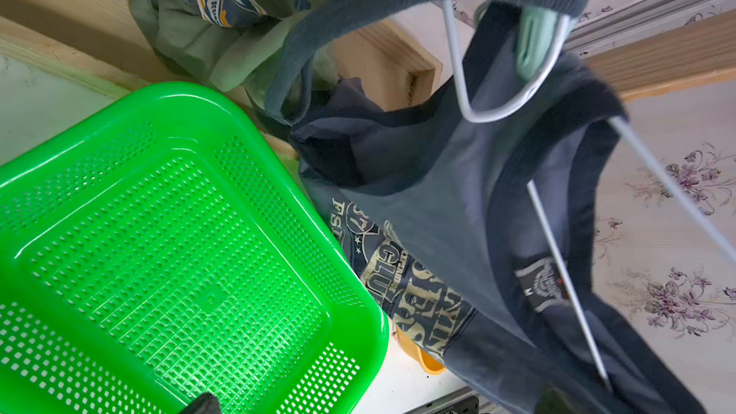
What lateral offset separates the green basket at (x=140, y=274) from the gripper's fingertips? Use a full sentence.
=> In the left-right direction, the green basket at (x=140, y=274) is displaced from the claw by 254 millimeters left.
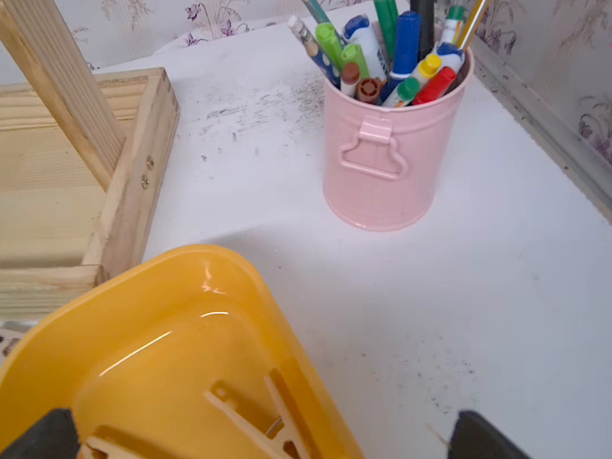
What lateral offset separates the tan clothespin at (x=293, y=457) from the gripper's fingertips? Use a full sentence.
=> In the left-right direction, the tan clothespin at (x=293, y=457) is displaced from the claw by 19 millimeters right.
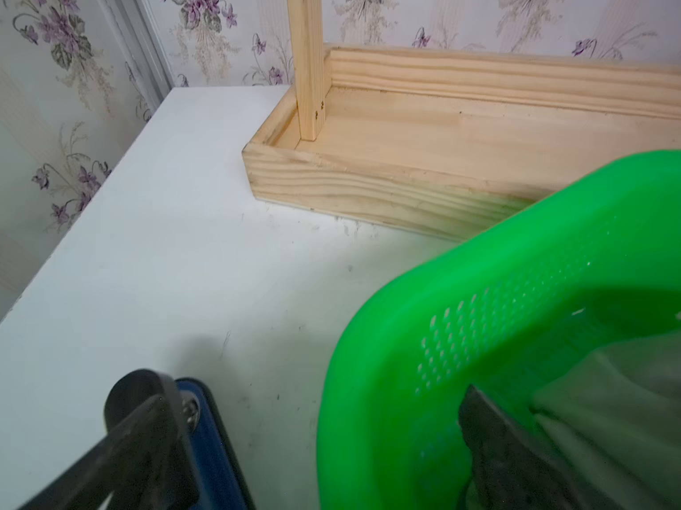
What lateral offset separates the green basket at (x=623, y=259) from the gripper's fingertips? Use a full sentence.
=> In the left-right direction, the green basket at (x=623, y=259) is displaced from the claw by 188 millimeters right.
